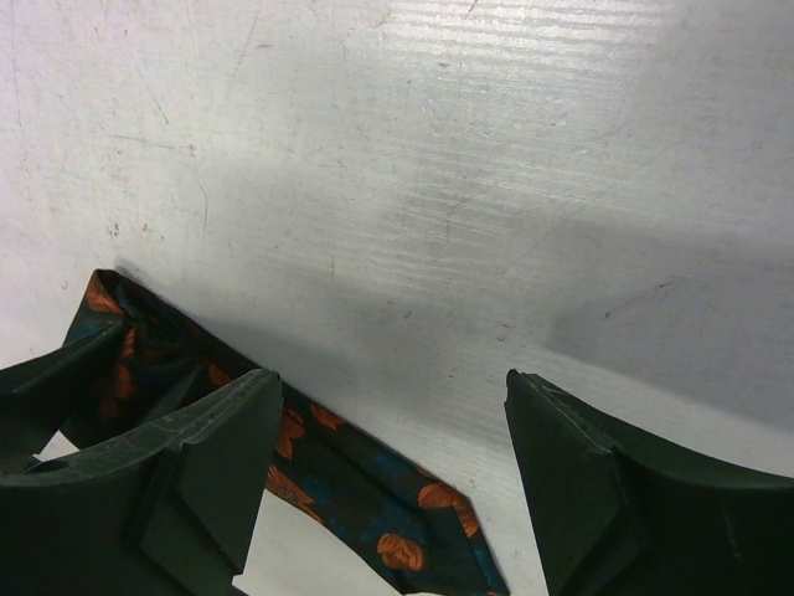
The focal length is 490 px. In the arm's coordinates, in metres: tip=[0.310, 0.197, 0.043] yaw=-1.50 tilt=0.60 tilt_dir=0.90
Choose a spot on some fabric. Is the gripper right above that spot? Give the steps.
Fabric: pixel (406, 522)
Going straight down, the gripper lands at: (432, 305)
Error right in the picture ~ -0.003 m
Error up in the picture ~ -0.109 m
Picture right, in the arm's axes = (cos(yaw), sin(yaw)) = (cos(-1.50), sin(-1.50)) = (0.071, -0.997)
Picture up, in the arm's axes = (-sin(yaw), cos(yaw)) = (0.997, 0.071)
Move = error right * picture right + error up * picture up = -0.003 * (0.071, -0.997) + (-0.109) * (0.997, 0.071) = (-0.109, -0.005) m
New position = tip + move = (0.310, 0.197) + (-0.109, -0.005) = (0.201, 0.192) m
Distance to move = sqrt((-0.109)**2 + (-0.005)**2) = 0.109 m
Lined up (within 0.02 m)? 0.109 >= 0.02, so no
